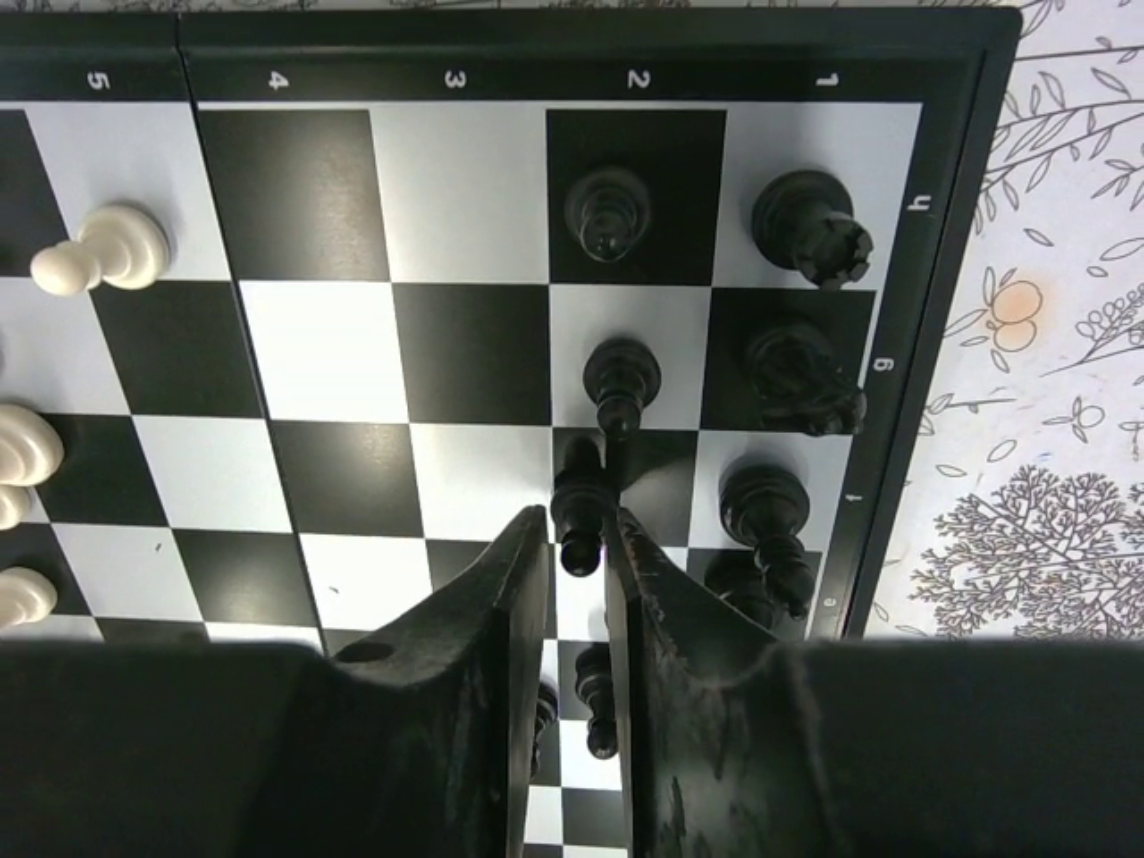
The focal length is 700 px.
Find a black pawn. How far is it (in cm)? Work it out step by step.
Location: (594, 665)
Edges: (591, 648), (600, 758)
Size in the image = √((600 - 591)² + (758 - 648)²) = 110 px
True size ≈ 2.7 cm
Distance from the camera = focal length × true size / size in the image = 700 × 2.7 / 110 = 17.2 cm
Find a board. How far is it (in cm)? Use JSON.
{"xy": [304, 424], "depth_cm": 15.6}
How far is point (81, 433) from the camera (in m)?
0.161
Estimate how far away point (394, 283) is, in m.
0.139
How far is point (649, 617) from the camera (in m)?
0.091
